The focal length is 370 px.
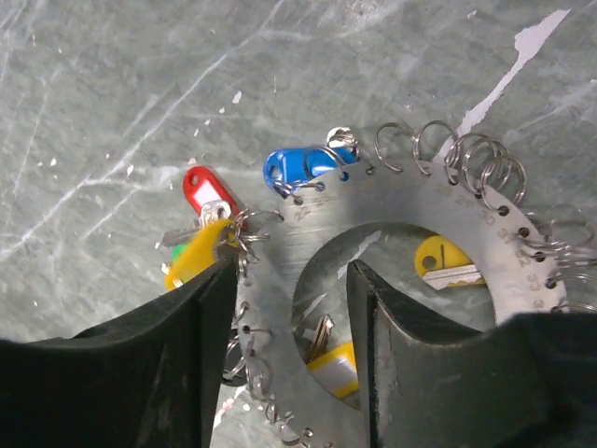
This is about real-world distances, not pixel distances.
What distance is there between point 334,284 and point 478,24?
0.131 metres

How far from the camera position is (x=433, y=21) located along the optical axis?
0.519ft

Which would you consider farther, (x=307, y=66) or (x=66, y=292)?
(x=66, y=292)

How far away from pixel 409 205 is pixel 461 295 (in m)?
0.047

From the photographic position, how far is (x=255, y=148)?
7.54 inches

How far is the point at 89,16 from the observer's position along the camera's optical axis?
0.739ft

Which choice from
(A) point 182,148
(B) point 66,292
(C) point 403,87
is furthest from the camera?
(B) point 66,292

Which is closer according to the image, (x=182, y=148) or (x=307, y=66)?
(x=307, y=66)

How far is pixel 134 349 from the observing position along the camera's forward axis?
0.203 feet

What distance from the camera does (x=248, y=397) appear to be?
0.202 meters

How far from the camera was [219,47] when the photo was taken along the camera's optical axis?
19.5cm

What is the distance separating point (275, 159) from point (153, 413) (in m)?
0.130

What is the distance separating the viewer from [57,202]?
245 mm

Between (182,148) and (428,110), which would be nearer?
(428,110)

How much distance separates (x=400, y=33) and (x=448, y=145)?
0.055 meters

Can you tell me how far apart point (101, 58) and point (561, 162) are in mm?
254

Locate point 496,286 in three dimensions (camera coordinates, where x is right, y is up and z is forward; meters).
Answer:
(0.078, -0.026, 0.148)

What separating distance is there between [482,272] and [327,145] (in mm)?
89

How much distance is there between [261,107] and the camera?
189 millimetres

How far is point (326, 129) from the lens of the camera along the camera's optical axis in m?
0.178

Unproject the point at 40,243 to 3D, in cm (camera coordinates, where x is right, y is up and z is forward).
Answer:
(-18.5, -1.5, 25.3)

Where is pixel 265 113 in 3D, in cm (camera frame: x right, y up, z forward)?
(-2.1, 5.5, 18.8)

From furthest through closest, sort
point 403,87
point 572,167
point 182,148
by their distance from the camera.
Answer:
1. point 182,148
2. point 403,87
3. point 572,167
